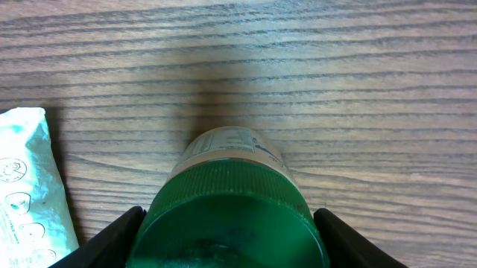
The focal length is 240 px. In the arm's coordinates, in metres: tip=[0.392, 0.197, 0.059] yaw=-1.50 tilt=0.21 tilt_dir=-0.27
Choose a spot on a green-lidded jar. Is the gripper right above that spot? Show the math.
Green-lidded jar: at (227, 219)
Where the gripper would land: (235, 221)
Error right in the image: about -0.004 m
Error up in the image: about 0.015 m
Image right, in the arm's axes = (cos(yaw), sin(yaw)) = (cos(-1.50), sin(-1.50)) = (0.071, -0.997)
Image up, in the arm's axes = (-sin(yaw), cos(yaw)) = (0.997, 0.071)
Move = error right * image right + error up * image up = -0.004 * (0.071, -0.997) + 0.015 * (0.997, 0.071) = (0.015, 0.005) m
New position = tip + move = (0.392, 0.197) + (0.015, 0.005) = (0.407, 0.202) m
Length of the move = sqrt(0.015^2 + 0.005^2) = 0.016 m
Lined up (within 0.02 m)? 0.016 < 0.02, so yes
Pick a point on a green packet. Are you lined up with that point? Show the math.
Green packet: at (39, 240)
Where the gripper would land: (235, 221)
Error right in the image: about -0.110 m
Error up in the image: about -0.036 m
Image right, in the arm's axes = (cos(yaw), sin(yaw)) = (cos(-1.50), sin(-1.50)) = (0.071, -0.997)
Image up, in the arm's axes = (-sin(yaw), cos(yaw)) = (0.997, 0.071)
Move = error right * image right + error up * image up = -0.110 * (0.071, -0.997) + (-0.036) * (0.997, 0.071) = (-0.044, 0.107) m
New position = tip + move = (0.392, 0.197) + (-0.044, 0.107) = (0.348, 0.304) m
Length of the move = sqrt((-0.044)^2 + 0.107^2) = 0.116 m
Lined up (within 0.02 m)? 0.116 >= 0.02, so no
